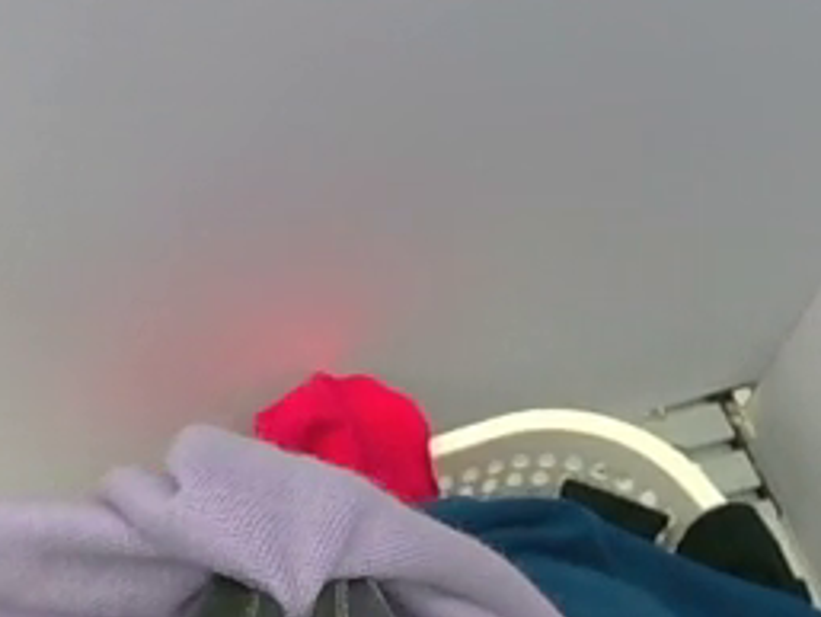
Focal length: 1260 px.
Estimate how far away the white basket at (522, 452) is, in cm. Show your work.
Actual size ≈ 11.8 cm
Opposite edges: (436, 439), (713, 486)
Size in the image = √((713 - 436)² + (486 - 439)²) = 281 px
Distance = focal length × actual size / size in the image = 1260 × 11.8 / 281 = 52.9 cm
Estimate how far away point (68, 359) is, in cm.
46.6
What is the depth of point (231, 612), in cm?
12.0
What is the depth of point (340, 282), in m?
0.477
